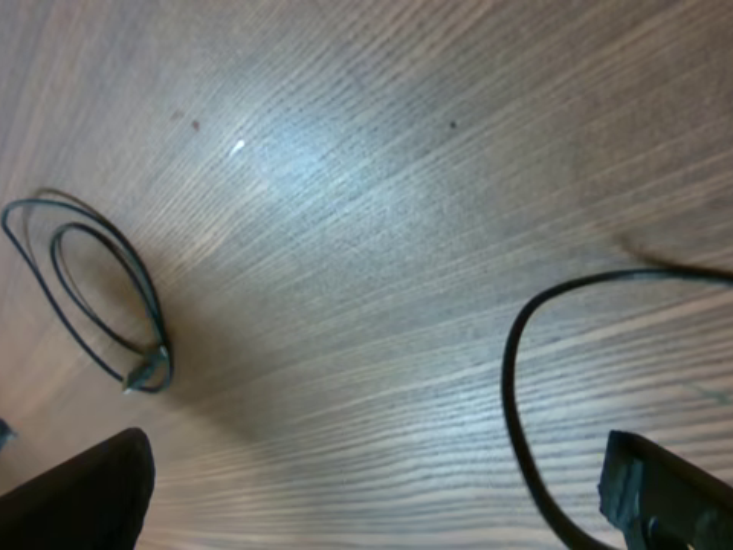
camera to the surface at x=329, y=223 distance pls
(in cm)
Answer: ~23.5cm
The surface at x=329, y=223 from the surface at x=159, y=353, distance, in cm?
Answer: ~21.9cm
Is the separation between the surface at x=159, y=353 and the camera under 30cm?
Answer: No
